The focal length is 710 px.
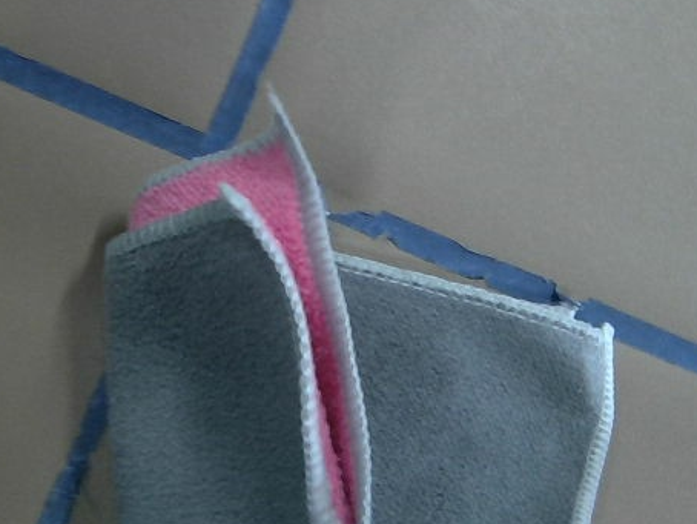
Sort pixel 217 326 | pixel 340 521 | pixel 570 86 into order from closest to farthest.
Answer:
pixel 340 521 → pixel 217 326 → pixel 570 86

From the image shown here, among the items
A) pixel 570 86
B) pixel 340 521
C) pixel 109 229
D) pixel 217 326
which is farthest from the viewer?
pixel 570 86

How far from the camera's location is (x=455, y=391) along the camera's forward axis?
0.780 feet

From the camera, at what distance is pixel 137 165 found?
22.6 cm

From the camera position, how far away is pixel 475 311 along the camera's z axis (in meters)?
0.238

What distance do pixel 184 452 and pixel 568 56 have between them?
183 mm

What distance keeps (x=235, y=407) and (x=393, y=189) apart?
0.092 metres

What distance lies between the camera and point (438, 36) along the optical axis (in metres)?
0.242

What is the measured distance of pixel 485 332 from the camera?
23.9cm

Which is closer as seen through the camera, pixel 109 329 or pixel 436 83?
pixel 109 329

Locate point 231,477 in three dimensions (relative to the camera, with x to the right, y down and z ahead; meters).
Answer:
(-0.032, 0.059, 0.197)

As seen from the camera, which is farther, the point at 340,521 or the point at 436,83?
the point at 436,83

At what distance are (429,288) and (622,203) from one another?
7.9 cm

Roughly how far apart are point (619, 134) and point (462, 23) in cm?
6.8

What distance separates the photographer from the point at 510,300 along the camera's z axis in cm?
24.3

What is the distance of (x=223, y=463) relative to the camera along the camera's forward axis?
0.649 ft

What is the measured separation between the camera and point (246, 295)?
192 millimetres

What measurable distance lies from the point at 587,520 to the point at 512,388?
5.3cm

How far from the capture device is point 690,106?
0.261m

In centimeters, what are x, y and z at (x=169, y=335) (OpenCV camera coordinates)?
(-5.1, 2.1, 20.2)

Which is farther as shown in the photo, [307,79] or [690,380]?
[690,380]

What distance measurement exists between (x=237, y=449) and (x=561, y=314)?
0.120m

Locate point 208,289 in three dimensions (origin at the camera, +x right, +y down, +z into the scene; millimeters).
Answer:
(-39, 8, 197)
